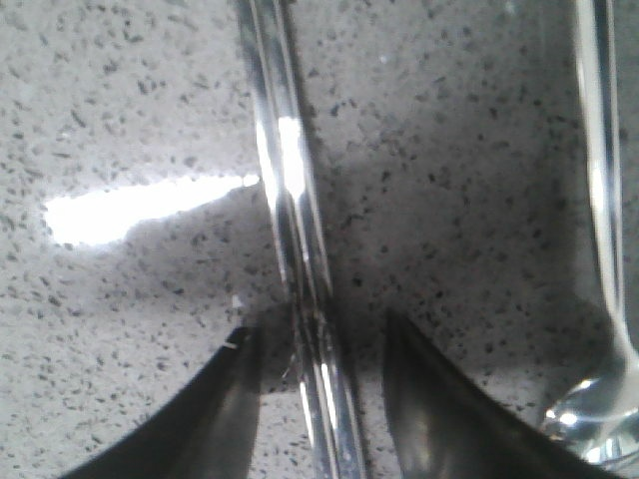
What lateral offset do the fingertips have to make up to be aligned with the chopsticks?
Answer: 0.7cm left
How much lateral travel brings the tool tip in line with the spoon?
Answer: 6.5cm right
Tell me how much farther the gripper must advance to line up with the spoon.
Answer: around 1.0cm
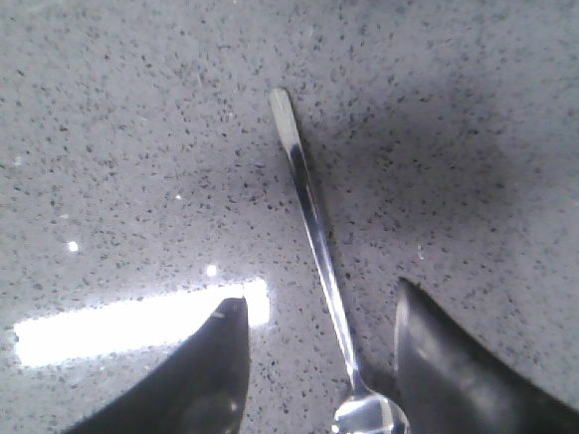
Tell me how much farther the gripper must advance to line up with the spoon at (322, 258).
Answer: around 10.4cm
